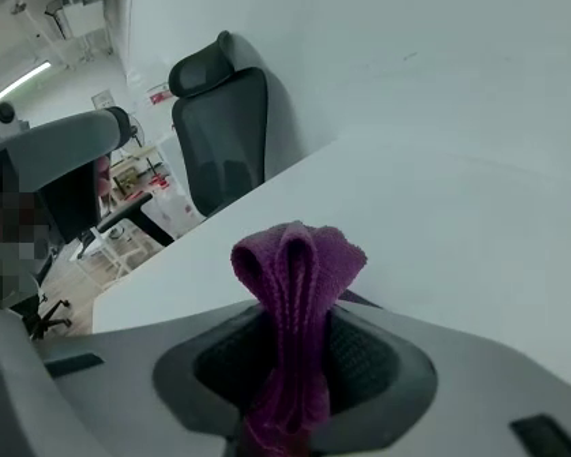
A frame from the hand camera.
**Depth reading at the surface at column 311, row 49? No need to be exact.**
Roughly 35 centimetres from the viewpoint.

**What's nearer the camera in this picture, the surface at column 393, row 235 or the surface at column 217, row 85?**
The surface at column 393, row 235 is in front.

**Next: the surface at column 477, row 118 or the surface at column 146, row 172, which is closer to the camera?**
Going with the surface at column 477, row 118.

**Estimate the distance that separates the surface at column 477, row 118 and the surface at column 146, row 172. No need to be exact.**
Straight line: 489 centimetres.

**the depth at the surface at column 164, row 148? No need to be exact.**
Its depth is about 112 centimetres.

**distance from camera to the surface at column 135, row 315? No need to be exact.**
Close to 23 centimetres.

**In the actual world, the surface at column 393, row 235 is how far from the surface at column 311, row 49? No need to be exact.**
Best guess: 43 centimetres.

